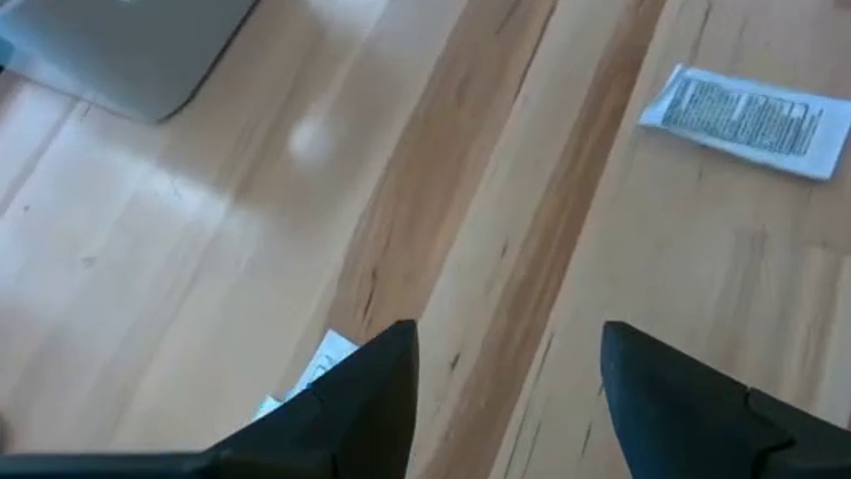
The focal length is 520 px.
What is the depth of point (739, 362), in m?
0.16
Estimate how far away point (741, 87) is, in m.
0.19
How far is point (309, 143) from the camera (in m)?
0.24
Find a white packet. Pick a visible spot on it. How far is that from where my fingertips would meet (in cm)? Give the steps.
Where the fingertips would meet: at (517, 350), depth: about 11.0 cm
White packet: at (777, 126), depth: about 17.6 cm
Ahead = object depth - fingertip depth = 17.6 - 11.0 = 6.6 cm
Right of the fingertips: about 9.5 cm
Down from the fingertips: about -6.4 cm
Total distance = sqrt(ahead^2 + right^2 + down^2) = sqrt(6.6^2 + 9.5^2 + (-6.4)^2) = 13.2 cm
